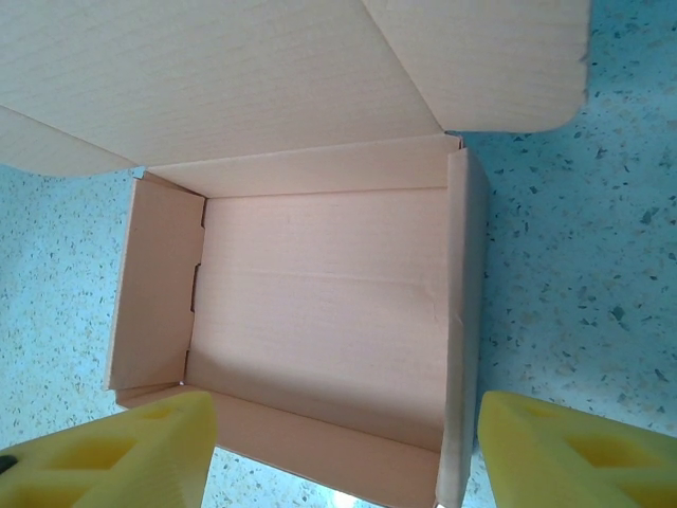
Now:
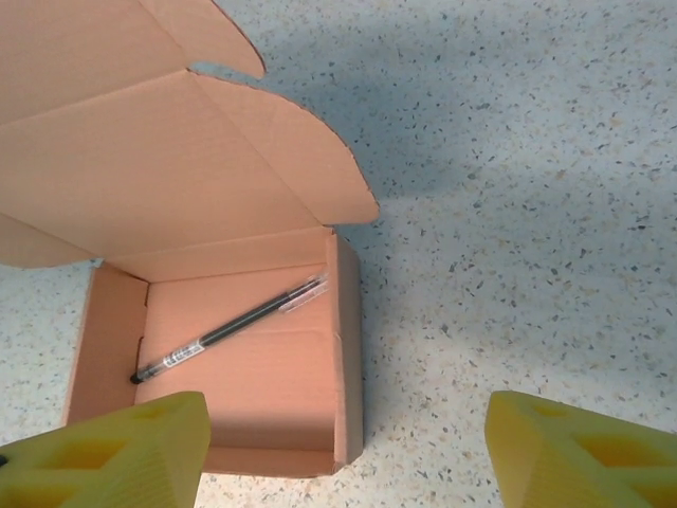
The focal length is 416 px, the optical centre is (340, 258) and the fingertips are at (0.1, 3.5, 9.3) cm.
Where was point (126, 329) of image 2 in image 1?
[179, 254]
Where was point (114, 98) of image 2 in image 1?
out of view
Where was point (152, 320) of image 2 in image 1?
[211, 244]
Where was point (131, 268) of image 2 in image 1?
[183, 179]
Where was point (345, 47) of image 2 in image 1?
out of view
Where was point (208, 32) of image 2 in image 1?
out of view
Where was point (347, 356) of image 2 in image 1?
[468, 347]
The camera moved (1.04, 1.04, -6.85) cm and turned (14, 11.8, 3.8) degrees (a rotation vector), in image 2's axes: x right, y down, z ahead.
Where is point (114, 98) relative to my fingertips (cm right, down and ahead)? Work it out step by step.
Same point in image 1: out of view, so can't triangulate
Depth ≈ 11.9 cm
Right of the camera = (x − centre x) × depth / focal length = (114 − 340) × 11.9 / 416 = -6.5 cm
Down from the camera = (y − centre y) × depth / focal length = (98 − 258) × 11.9 / 416 = -4.6 cm
Offset = (right, down, depth) − fingertips = (-6.5, -4.6, 11.9) − (0.1, 3.5, 9.3) = (-6.6, -8.1, 2.6) cm
Would closing now pinch that exact spot? no
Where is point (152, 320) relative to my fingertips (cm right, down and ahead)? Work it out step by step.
Same point in image 1: (211, 244)
Lens distortion: small
With the camera's turn undone = (211, 244) rotated by (-14, -11.8, -3.8) degrees = (107, 364)
Shift in x = 107 − 152 = -45 px
Pixels from centre = 107 − 340 = -233 px
Depth = (focal length × move right − pixels from centre × move ahead) / shift = (416 × 1.04 − (-233) × (-6.85)) / (-45) = (432.64 − 1596.05) / (-45) = -1163.41 / (-45) = 25.9 cm
Right of the camera = (x − centre x) × depth / focal length = (152 − 340) × 25.9 / 416 = -11.7 cm
Down from the camera = (y − centre y) × depth / focal length = (320 − 258) × 25.9 / 416 = 3.9 cm
Offset = (right, down, depth) − fingertips = (-11.7, 3.9, 25.9) − (0.1, 3.5, 9.3) = (-11.8, 0.4, 16.6) cm
Would closing now pinch that exact spot? no
